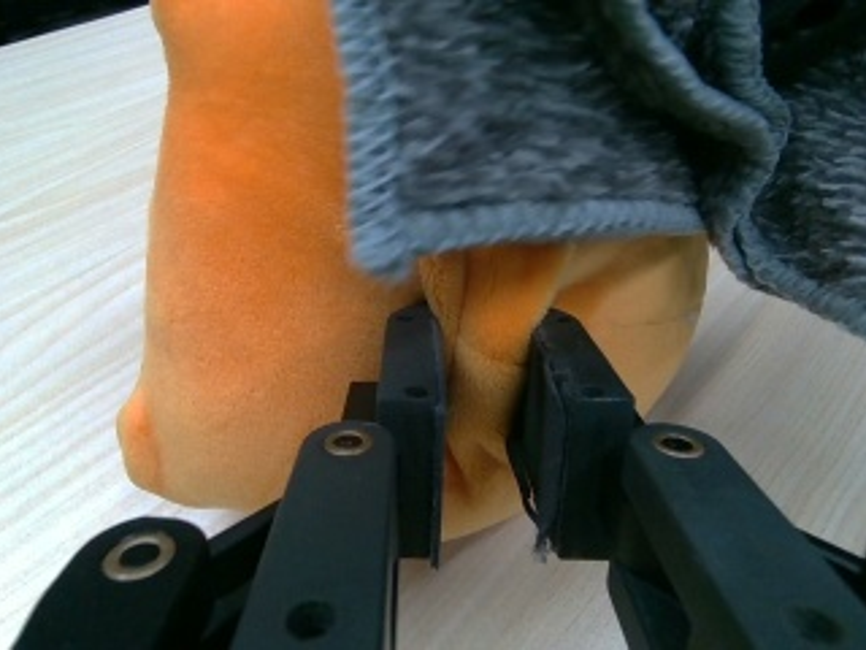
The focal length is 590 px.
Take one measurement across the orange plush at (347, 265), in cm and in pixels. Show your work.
True span ≈ 11.2 cm
Edges: (149, 250), (702, 294)
Span in the image = sqrt((702 - 149)^2 + (294 - 250)^2) = 555 px
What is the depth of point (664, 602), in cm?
6.7
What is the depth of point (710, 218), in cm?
11.0
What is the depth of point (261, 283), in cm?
10.4
